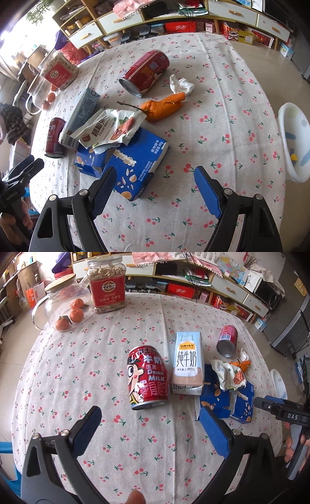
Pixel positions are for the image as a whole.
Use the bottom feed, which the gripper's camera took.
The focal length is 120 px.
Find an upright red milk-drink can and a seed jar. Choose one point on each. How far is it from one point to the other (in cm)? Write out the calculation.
Upright red milk-drink can: pixel (148, 376), depth ~ 14.6 cm
Seed jar: pixel (106, 285), depth ~ 20.4 cm
Offset across the image ~ 22.8 cm
Depth offset = 20.4 - 14.6 = 5.8 cm
Total distance = sqrt(offset across the image**2 + depth offset**2) = sqrt(22.8**2 + 5.8**2) = 23.5 cm
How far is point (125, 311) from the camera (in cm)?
27.9
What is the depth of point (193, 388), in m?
0.163
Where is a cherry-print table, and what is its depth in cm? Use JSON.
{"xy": [77, 360], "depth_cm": 19.9}
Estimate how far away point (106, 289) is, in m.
0.214
